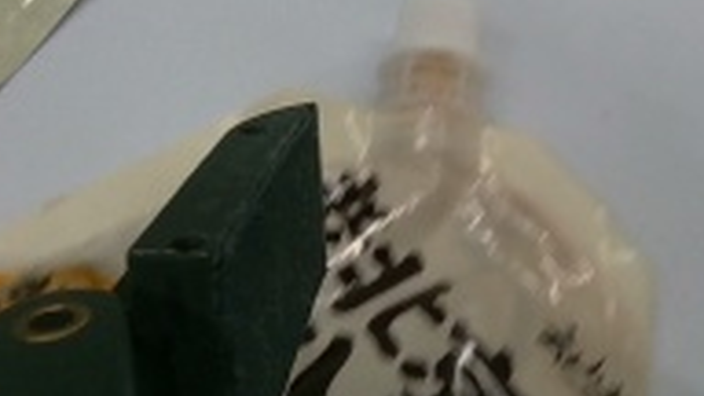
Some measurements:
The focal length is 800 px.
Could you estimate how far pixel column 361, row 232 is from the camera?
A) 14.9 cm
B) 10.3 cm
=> A)
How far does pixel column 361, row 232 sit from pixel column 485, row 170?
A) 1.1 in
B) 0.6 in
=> A)
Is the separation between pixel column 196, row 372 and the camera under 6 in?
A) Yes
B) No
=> A)
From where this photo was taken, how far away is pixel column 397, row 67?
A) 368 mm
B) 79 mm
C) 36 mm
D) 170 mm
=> D)
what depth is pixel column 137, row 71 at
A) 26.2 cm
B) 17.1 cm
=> B)
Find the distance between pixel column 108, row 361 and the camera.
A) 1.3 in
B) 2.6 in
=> B)
